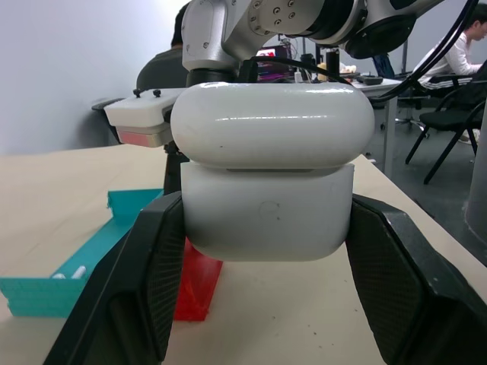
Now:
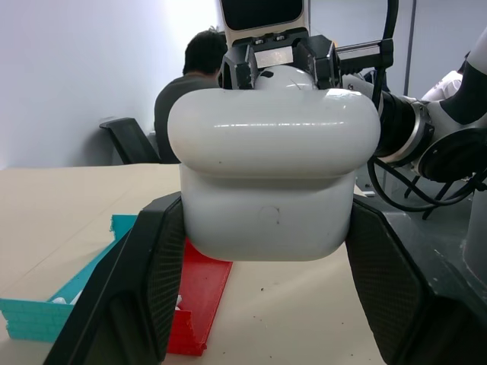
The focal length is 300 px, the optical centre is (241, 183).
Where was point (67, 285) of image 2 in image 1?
[66, 263]
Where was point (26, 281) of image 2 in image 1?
[26, 262]
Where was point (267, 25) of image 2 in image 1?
out of view
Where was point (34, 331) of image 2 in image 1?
[36, 307]
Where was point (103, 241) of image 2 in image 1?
[101, 219]
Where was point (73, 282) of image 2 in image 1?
[72, 259]
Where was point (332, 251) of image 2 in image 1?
on the gripper
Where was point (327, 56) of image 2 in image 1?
moved
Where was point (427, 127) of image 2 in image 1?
moved
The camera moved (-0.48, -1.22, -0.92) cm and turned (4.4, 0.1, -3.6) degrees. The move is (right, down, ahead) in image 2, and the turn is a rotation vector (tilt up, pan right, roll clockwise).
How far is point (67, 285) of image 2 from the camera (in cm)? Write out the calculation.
Match in image 1: (66, 263)
Lens distortion: small
With the camera's turn undone = (66, 263) rotated by (-4.4, -0.1, 3.6) degrees = (56, 277)
Parallax in x = 56 − 67 = -11 px
Pixels from centre = 56 − 241 = -185 px
Depth = (focal length × move right − pixels from centre × move ahead) / parallax = (300 × (-0.48) − (-185) × (-0.92)) / (-11) = (-144 − 170.2) / (-11) = -314.2 / (-11) = 28.6 cm
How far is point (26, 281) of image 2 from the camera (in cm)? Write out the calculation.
Match in image 1: (26, 262)
Lens distortion: small
With the camera's turn undone = (26, 262) rotated by (-4.4, -0.1, 3.6) degrees = (15, 273)
Parallax in x = 15 − 26 = -11 px
Pixels from centre = 15 − 241 = -226 px
Depth = (focal length × move right − pixels from centre × move ahead) / parallax = (300 × (-0.48) − (-226) × (-0.92)) / (-11) = (-144 − 207.92) / (-11) = -351.92 / (-11) = 32.0 cm
